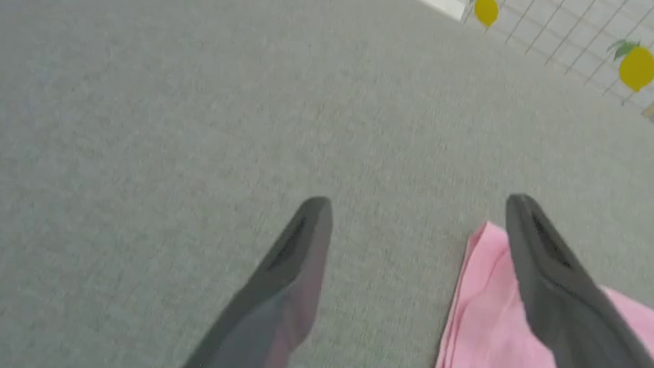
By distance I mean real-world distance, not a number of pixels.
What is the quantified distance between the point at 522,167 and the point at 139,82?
0.813 feet

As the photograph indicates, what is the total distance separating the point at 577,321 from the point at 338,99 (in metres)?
0.242

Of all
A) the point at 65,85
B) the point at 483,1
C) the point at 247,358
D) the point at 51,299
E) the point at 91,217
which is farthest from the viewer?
the point at 483,1

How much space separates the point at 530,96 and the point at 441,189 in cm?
15.6

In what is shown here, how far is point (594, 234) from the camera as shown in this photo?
27.8 cm

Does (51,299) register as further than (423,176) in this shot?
No

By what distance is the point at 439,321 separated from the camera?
22.3cm

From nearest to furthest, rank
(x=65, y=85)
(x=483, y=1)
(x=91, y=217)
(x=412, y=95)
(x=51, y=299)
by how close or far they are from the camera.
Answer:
(x=51, y=299), (x=91, y=217), (x=65, y=85), (x=412, y=95), (x=483, y=1)

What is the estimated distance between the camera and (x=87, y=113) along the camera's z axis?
0.251 metres

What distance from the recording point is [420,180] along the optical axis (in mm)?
270

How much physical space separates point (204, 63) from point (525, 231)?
0.246 meters

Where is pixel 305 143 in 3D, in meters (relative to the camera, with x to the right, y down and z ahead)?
(-0.012, -0.024, 0.268)

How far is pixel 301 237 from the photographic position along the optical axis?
9.8 centimetres

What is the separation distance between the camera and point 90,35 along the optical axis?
0.286 metres

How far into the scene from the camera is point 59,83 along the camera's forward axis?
261mm

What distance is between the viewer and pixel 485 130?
1.019 ft

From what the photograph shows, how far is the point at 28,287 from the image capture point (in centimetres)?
20.1

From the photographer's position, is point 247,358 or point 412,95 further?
point 412,95

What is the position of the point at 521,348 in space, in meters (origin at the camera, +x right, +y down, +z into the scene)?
(0.099, 0.084, 0.217)

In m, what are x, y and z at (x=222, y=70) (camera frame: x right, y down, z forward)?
(-0.063, -0.071, 0.288)

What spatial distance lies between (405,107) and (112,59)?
0.590 ft

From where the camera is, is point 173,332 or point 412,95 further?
point 412,95

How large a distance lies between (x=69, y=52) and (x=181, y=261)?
148mm
